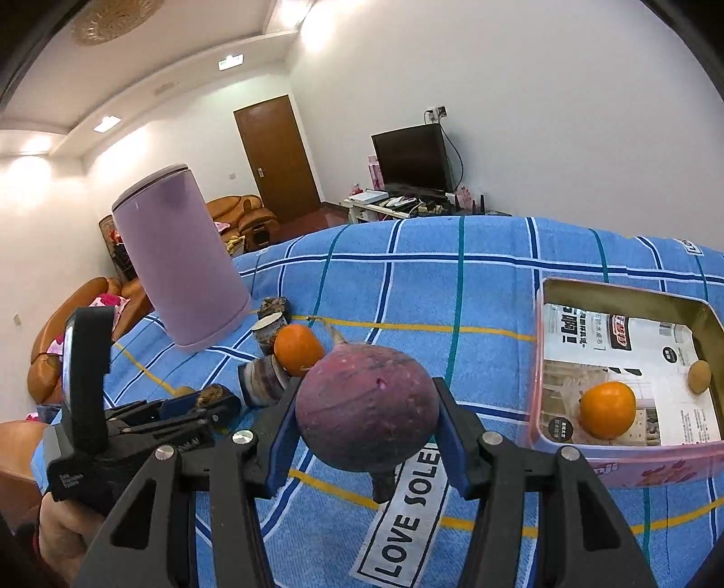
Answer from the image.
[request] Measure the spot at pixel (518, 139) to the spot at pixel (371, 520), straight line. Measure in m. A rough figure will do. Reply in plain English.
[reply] The real-world distance between the spot at pixel (518, 139) and the spot at pixel (371, 520) is approximately 1.5 m.
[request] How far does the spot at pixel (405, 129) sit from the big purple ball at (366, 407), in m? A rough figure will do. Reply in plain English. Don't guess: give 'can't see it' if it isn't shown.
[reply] The segment joining the big purple ball at (366, 407) and the spot at pixel (405, 129) has a length of 1.9 m.
